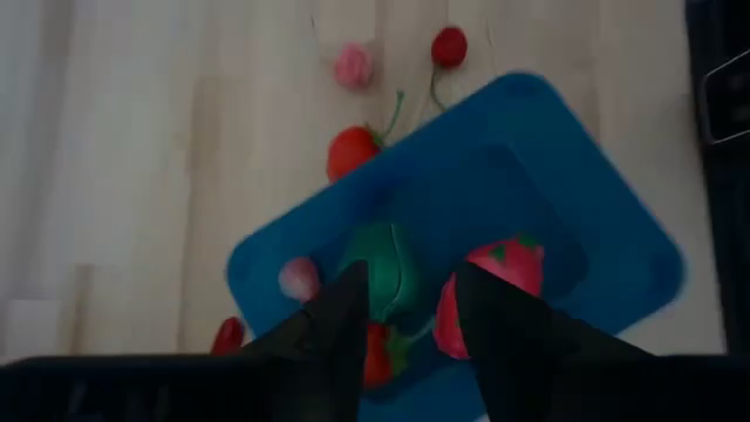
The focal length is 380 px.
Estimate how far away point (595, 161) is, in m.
0.179
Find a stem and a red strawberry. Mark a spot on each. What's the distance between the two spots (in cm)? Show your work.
Stem: at (434, 81), depth ≈ 25.7 cm
Red strawberry: at (449, 45), depth ≈ 24.4 cm
Difference in the image plane ≈ 2.1 cm
Depth difference = 25.7 - 24.4 = 1.3 cm
Distance = √(difference in the image plane² + depth difference²) = √(2.1² + 1.3²) = 2.5 cm
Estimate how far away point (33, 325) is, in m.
0.270
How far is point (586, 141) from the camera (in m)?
0.177
